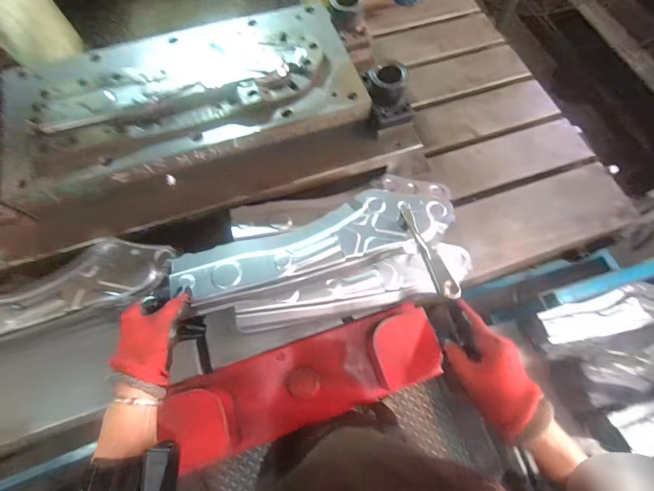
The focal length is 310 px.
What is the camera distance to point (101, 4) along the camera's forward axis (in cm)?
116.1

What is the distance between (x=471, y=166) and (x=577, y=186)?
0.803ft

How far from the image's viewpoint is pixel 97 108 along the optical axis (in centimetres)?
52.3

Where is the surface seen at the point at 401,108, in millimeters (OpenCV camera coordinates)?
(139, -255, 582)

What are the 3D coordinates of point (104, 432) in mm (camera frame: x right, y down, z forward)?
(-235, 198, 331)

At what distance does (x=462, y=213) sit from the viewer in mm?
729

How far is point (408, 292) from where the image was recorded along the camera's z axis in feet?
1.82

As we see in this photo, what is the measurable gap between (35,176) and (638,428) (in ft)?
4.73

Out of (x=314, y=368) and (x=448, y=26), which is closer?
(x=314, y=368)

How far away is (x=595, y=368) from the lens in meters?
0.87

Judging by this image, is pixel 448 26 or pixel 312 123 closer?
pixel 312 123

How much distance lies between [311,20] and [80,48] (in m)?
1.04

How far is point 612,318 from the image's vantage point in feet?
3.07

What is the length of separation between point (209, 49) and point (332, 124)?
0.888 ft

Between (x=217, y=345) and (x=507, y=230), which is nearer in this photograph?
(x=217, y=345)

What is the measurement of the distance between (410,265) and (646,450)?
32.20 inches

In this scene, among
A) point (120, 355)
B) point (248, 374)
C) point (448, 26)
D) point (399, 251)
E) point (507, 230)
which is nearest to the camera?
point (120, 355)

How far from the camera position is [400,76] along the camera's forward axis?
567mm

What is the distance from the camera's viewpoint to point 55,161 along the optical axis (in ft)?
1.70

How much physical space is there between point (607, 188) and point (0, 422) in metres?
1.67

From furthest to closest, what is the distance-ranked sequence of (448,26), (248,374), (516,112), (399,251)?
1. (448,26)
2. (516,112)
3. (248,374)
4. (399,251)

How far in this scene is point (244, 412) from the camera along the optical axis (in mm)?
587

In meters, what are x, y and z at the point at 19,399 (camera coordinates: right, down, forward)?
(-0.854, 0.427, 0.865)
